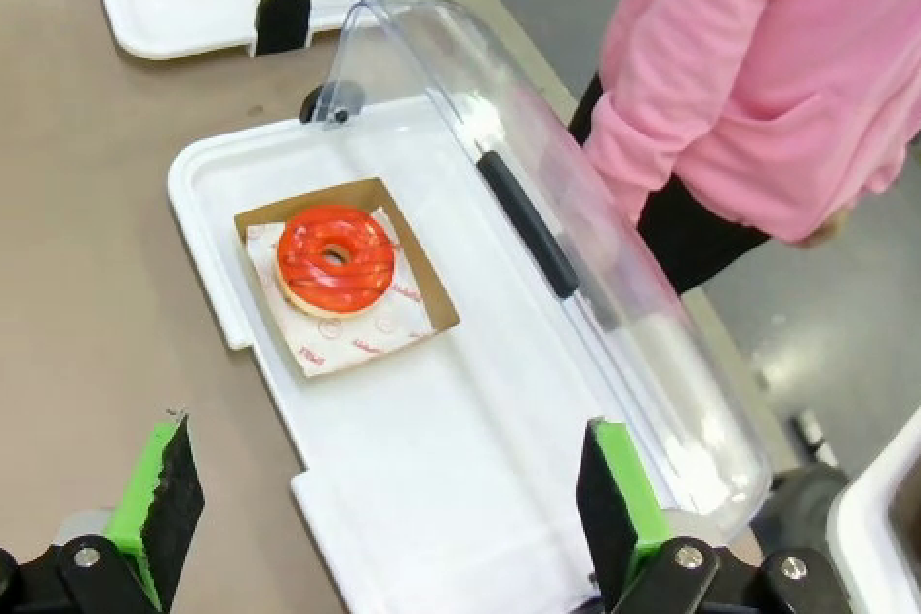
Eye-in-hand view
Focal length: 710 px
Prompt: will need to grip the red-glazed donut, how wide is it
(A) 5.4cm (B) 8.6cm
Response: (B)

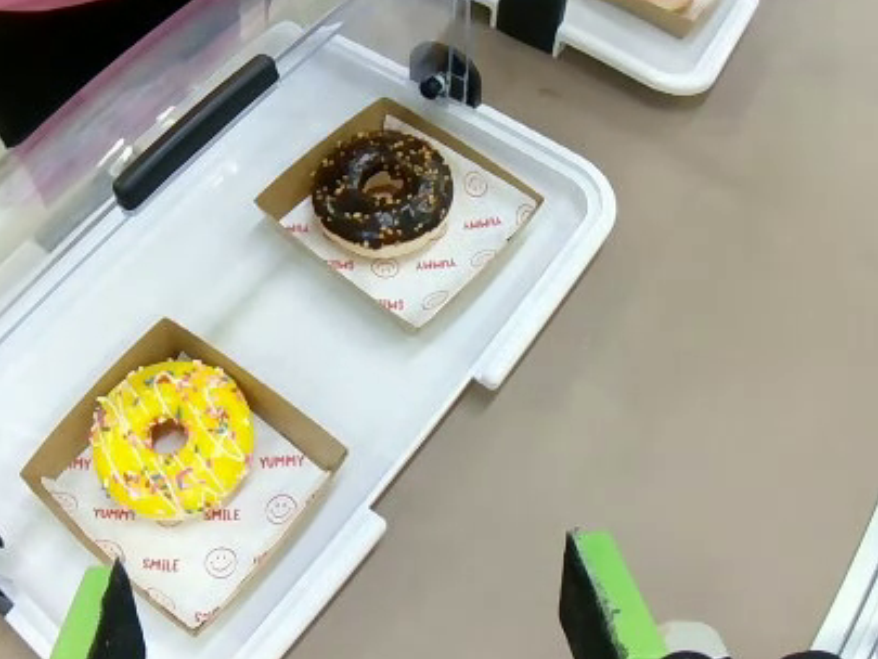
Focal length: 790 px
Prompt: will need to grip the dark chocolate donut at (373, 217), how wide is it
(A) 9.0cm (B) 4.4cm
Response: (A)

